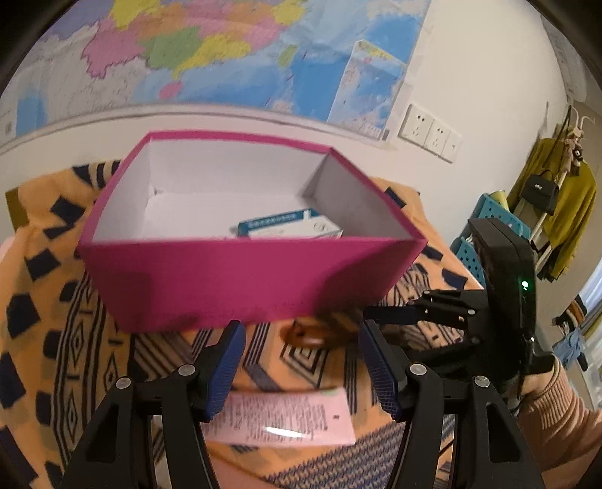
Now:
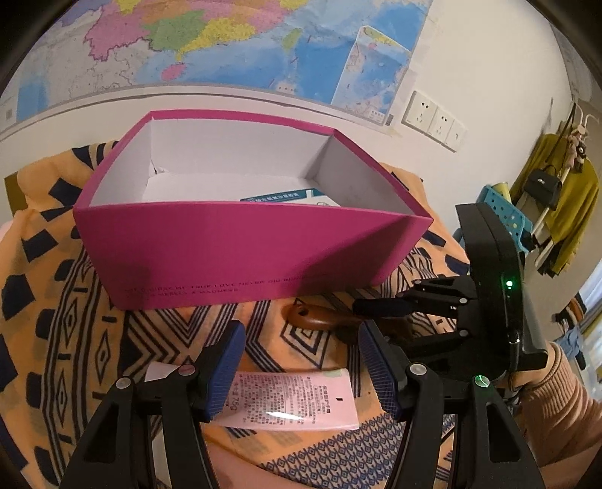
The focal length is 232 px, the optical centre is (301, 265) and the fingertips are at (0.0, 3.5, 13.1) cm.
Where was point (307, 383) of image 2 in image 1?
[305, 402]
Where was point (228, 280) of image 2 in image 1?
[229, 305]
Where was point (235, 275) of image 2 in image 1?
[236, 301]
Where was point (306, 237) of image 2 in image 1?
[303, 267]
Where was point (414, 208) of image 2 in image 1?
[408, 229]
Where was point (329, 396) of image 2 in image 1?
[326, 414]
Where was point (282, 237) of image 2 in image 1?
[280, 268]
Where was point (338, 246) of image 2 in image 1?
[334, 273]
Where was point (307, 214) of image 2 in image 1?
[304, 246]
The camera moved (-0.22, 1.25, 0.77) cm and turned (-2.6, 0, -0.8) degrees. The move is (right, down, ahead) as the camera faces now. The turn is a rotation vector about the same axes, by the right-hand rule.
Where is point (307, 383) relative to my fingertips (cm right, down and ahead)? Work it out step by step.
Same point in image 1: (305, 402)
Lens distortion: too large to triangulate
Depth ≈ 14.8 cm
Right of the camera ≈ 0.4 cm
Down from the camera ≈ 8.3 cm
Offset = (right, down, depth) - fingertips = (0.4, 8.3, 14.8) - (0.0, 3.5, 13.1) = (0.4, 4.8, 1.7) cm
Is that point where the fingertips would close? no
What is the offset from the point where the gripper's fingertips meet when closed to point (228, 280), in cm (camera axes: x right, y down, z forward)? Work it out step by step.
Same point in image 1: (229, 305)
Lens distortion: too large to triangulate
Depth ≈ 17.0 cm
Right of the camera ≈ -5.5 cm
Down from the camera ≈ 1.1 cm
Offset = (right, down, depth) - fingertips = (-5.5, 1.1, 17.0) - (0.0, 3.5, 13.1) = (-5.5, -2.4, 3.9) cm
Is that point where the fingertips would close? no
